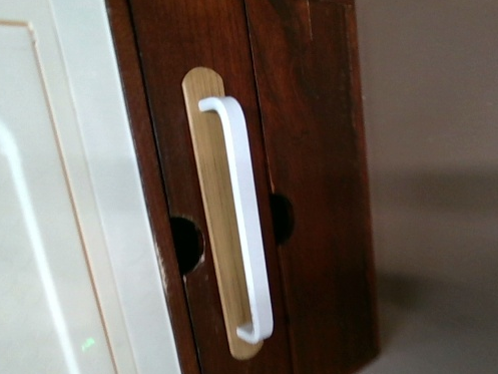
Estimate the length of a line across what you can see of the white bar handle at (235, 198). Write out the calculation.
True size ~ 16.0 cm
Edges: (219, 97), (260, 341)
Size in pixels = sqrt((260 - 219)**2 + (341 - 97)**2) = 247 px
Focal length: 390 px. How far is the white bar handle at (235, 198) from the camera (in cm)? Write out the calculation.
Depth = focal length * true size / size in pixels = 390 * 16.0 / 247 = 25.3 cm
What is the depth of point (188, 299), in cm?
26.5
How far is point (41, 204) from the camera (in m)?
0.209
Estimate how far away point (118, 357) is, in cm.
24.6
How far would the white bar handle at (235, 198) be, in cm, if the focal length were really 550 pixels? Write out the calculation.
Depth = focal length * true size / size in pixels = 550 * 16.0 / 247 = 35.6 cm
